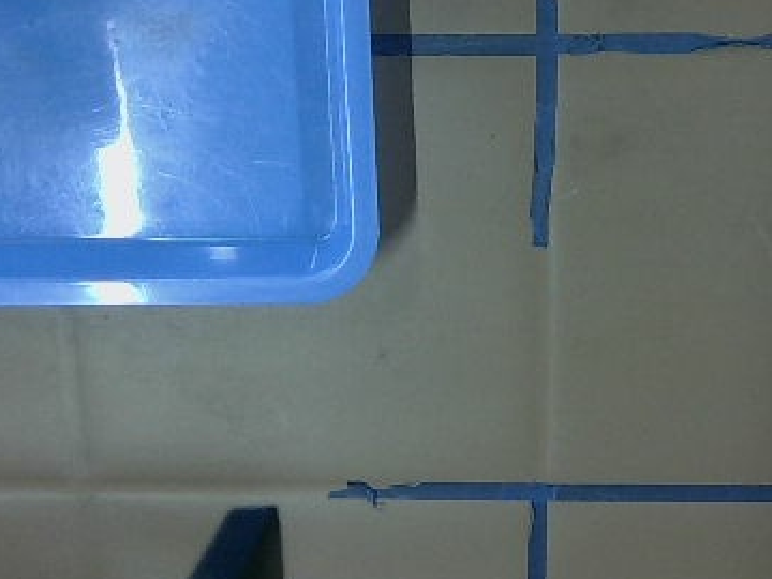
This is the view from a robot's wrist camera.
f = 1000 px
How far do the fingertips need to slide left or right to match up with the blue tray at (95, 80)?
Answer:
21.2 cm left
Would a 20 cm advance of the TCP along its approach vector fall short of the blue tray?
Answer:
yes
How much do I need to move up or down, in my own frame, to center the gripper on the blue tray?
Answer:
6.3 cm up
